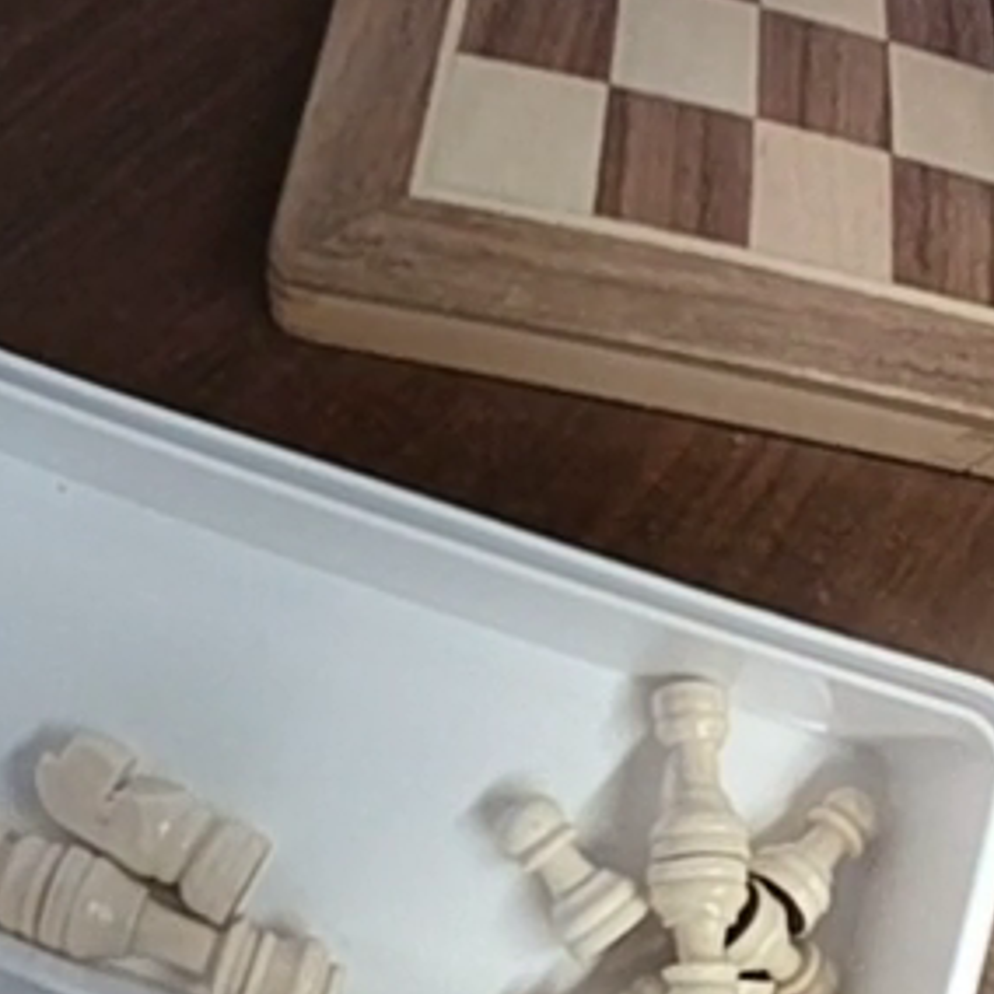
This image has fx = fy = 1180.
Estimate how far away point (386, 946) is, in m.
0.184
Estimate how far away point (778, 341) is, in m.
0.208
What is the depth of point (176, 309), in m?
0.216
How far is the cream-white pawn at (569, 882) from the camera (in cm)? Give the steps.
Actual span ≈ 2.7 cm
Edge pixels: (509, 814), (618, 937)
Span in the image = √((618 − 509)² + (937 − 814)²) = 164 px
Depth = focal length × actual span / span in the image = 1180 × 2.7 / 164 = 19.4 cm
